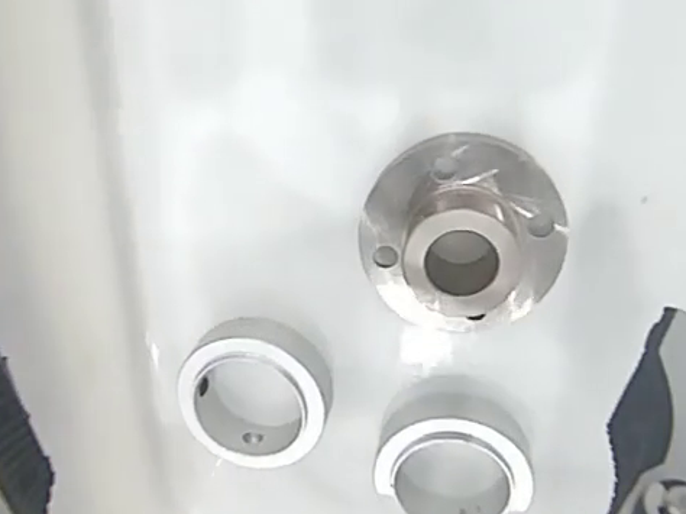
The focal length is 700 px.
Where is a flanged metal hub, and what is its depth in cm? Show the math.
Position in the image: (463, 246)
Edges: (359, 231), (566, 231)
Size in pixels = 566 − 359 = 207 px
Physical size ≈ 5.5 cm
Distance = focal length × physical size / size in pixels = 700 × 5.5 / 207 = 18.6 cm
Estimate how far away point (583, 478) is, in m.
0.221
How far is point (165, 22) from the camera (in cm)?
19.1
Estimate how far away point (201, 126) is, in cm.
20.0
